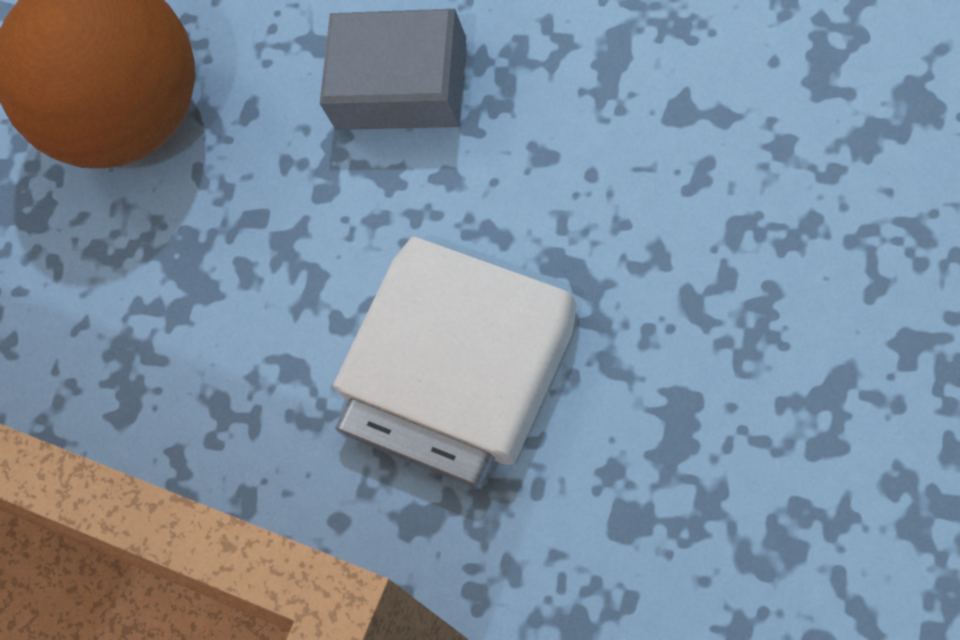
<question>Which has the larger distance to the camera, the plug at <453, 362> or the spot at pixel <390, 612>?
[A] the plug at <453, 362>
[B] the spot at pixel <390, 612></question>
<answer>A</answer>
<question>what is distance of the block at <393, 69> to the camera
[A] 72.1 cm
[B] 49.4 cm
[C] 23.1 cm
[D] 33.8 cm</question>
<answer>D</answer>
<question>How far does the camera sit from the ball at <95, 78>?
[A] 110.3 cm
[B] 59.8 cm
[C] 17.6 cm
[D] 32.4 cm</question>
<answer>D</answer>
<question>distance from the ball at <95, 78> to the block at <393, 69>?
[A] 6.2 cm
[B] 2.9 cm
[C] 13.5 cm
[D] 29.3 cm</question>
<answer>A</answer>
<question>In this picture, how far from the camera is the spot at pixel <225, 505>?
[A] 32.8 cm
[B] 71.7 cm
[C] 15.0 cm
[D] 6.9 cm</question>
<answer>A</answer>
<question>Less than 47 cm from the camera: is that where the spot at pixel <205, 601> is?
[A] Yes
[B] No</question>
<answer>A</answer>
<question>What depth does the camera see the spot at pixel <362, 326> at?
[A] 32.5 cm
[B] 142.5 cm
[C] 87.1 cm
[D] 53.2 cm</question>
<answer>A</answer>
